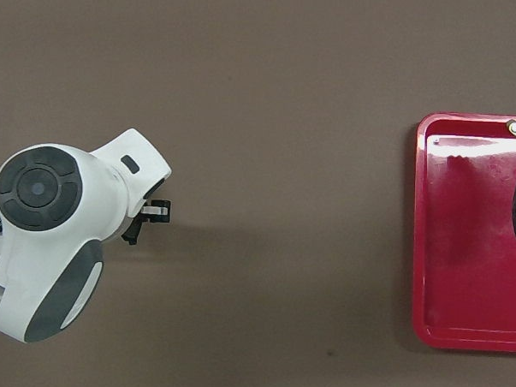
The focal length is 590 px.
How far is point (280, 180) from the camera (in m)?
0.86
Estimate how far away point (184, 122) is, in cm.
87.5
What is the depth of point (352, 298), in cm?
84.4
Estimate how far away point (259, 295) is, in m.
0.84
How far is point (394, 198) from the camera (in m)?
0.85
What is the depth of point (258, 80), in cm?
88.0
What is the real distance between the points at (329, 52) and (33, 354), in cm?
61.9
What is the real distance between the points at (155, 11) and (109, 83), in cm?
13.0
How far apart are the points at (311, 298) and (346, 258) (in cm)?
7.7
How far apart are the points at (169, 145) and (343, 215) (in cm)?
27.6
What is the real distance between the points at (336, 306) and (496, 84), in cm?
41.0
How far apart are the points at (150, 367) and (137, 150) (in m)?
0.37
